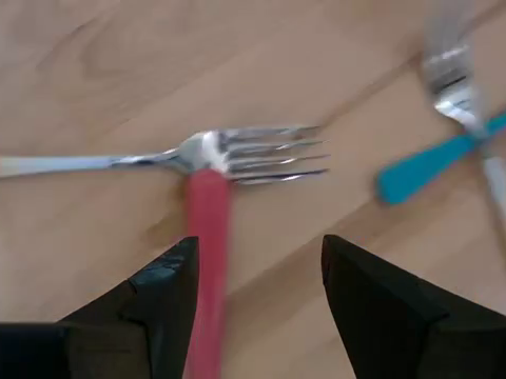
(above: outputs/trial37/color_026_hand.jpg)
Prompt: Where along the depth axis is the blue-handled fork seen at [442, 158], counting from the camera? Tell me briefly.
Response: Close to 18.7 centimetres.

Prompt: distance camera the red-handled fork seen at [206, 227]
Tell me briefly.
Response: About 16.0 centimetres.

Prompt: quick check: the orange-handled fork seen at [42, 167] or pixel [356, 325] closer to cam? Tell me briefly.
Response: Pixel [356, 325] is closer to the camera.

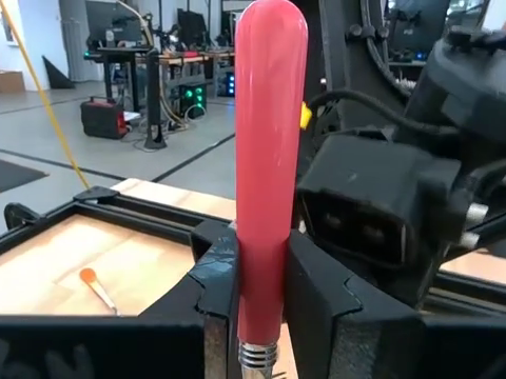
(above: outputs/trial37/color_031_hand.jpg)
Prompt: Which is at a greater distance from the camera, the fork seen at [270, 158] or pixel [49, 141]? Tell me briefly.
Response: The farther one is pixel [49, 141].

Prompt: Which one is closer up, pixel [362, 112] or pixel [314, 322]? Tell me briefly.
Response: Pixel [314, 322] sits closer.

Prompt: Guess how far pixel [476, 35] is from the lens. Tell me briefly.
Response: The depth is 16.6 centimetres.

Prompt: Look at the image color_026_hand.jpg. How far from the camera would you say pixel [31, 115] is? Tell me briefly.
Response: Around 14.7 centimetres.

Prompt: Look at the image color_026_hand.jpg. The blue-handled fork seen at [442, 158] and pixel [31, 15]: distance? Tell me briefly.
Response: ~21.1 centimetres

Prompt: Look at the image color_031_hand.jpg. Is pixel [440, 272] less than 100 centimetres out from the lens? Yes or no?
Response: yes

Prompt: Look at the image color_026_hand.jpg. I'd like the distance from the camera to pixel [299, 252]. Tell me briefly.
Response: Looks like 17.6 centimetres.

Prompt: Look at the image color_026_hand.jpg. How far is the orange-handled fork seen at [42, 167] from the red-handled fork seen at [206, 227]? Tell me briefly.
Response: Approximately 8.0 centimetres.

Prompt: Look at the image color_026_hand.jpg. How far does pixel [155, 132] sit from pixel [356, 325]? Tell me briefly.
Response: Looks like 11.8 centimetres.

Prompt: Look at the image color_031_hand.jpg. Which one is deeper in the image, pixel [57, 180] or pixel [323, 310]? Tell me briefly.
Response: Pixel [57, 180] lies farther out.

